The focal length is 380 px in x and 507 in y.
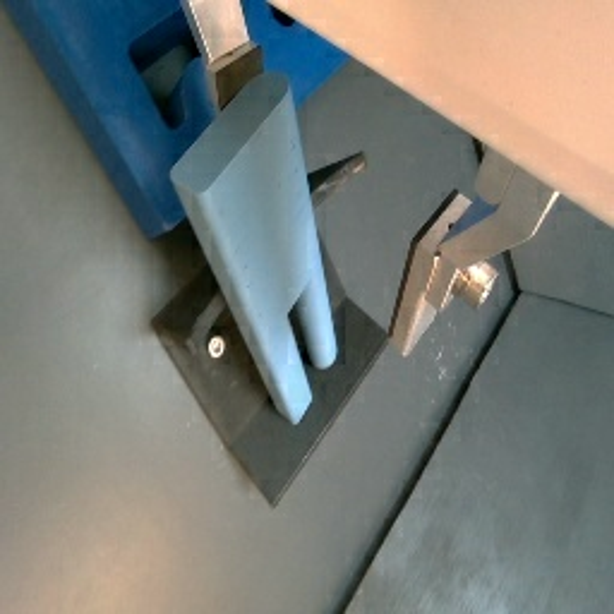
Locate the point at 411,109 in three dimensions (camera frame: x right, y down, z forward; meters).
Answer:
(0.098, -0.131, 0.327)

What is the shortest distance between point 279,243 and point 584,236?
0.38m

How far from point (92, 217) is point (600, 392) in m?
0.46

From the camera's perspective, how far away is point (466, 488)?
1.084 feet

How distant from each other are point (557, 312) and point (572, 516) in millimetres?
165

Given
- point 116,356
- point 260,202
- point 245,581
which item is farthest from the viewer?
point 245,581

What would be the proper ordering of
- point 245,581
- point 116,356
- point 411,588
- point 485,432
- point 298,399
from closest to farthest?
1. point 116,356
2. point 298,399
3. point 245,581
4. point 411,588
5. point 485,432

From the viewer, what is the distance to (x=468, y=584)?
30.1 centimetres

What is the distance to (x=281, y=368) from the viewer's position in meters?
0.21

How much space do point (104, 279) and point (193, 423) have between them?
0.269ft

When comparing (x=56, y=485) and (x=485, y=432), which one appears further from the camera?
(x=485, y=432)

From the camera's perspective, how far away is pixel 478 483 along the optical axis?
1.091ft

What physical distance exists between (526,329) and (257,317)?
0.35 metres

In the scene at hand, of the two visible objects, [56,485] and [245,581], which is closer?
[56,485]

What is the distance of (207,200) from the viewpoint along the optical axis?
0.13 meters

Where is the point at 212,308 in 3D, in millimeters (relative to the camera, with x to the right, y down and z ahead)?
(-40, 0, 169)

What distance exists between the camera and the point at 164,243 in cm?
21.9

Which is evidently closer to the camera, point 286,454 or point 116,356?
point 116,356

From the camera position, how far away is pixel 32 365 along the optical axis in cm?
18.6

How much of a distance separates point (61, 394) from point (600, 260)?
48.9 centimetres

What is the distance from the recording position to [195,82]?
0.18 m

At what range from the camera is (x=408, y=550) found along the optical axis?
309mm

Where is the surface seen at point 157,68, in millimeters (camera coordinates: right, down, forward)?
(-81, -102, 212)
